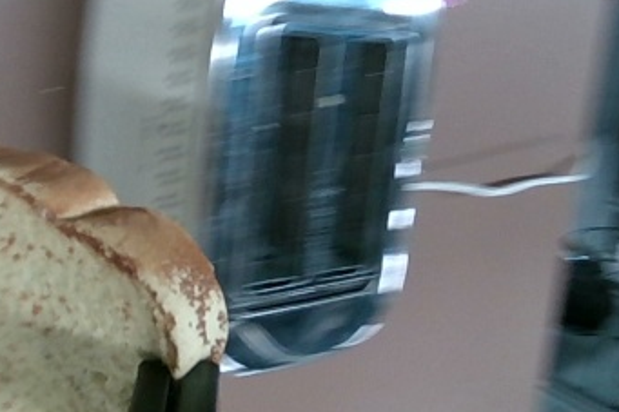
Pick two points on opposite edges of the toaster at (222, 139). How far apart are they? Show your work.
Actual size ≈ 23.1 cm
Opposite edges: (75, 125), (422, 160)
Size in pixels = √((422 − 75)² + (160 − 125)²) = 349 px
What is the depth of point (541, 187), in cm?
84.3
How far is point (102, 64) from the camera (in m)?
0.452
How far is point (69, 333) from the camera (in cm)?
16.7
